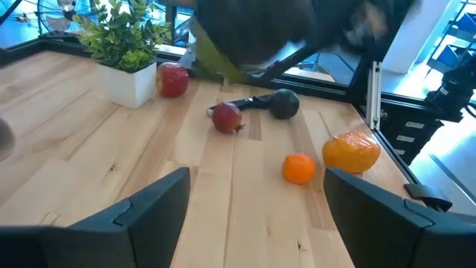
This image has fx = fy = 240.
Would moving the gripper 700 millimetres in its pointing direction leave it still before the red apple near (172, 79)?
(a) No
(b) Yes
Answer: (a)
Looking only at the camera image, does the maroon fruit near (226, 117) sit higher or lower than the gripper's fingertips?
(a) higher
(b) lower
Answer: (a)
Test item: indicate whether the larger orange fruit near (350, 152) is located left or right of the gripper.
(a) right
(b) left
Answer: (a)
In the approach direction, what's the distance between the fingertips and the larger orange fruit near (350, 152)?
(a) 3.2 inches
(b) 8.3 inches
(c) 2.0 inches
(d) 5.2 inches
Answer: (b)
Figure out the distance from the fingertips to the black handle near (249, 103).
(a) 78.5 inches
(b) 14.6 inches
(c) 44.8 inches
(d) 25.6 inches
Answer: (b)
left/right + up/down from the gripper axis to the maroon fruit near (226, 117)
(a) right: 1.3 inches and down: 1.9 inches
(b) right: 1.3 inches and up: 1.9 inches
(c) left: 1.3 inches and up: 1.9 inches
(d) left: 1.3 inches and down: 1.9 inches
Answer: (d)
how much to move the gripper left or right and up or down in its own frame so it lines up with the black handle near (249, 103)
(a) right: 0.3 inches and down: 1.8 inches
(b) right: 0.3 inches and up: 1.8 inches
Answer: (a)
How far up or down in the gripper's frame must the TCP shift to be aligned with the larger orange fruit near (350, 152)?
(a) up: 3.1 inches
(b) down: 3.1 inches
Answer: (b)
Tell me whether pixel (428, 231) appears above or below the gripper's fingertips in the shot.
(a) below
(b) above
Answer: (a)
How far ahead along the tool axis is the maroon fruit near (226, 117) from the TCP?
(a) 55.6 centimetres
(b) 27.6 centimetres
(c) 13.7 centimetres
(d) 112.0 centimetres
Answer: (b)
